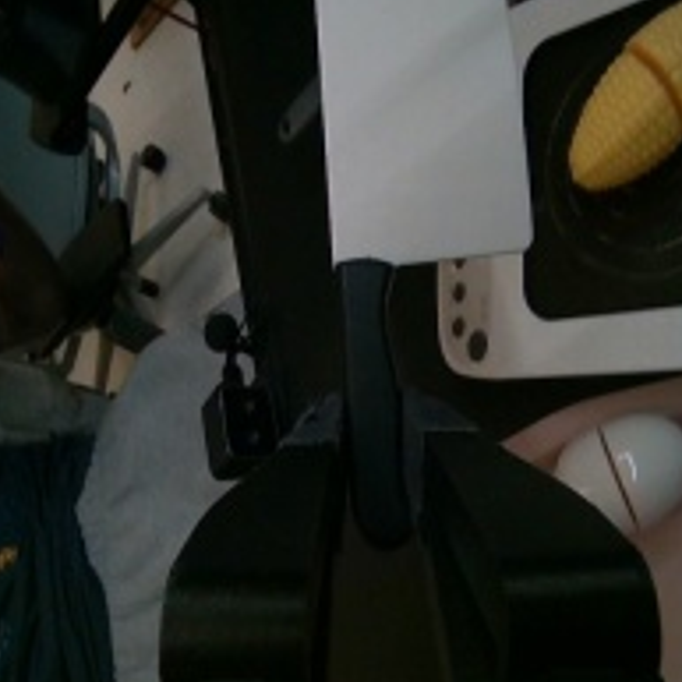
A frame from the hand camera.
Tell me the distance between the camera and the point at [61, 659]. In cm, please. Digits only.
90.5

Who is nearer to the camera, the point at [676, 648] or the point at [249, 263]?
point at [676, 648]

Estimate how far from the lens the point at [510, 287] is. In cm, please. Digits only.
31.9

In this image, which is closer: the point at [217, 30] or the point at [680, 496]?
point at [680, 496]

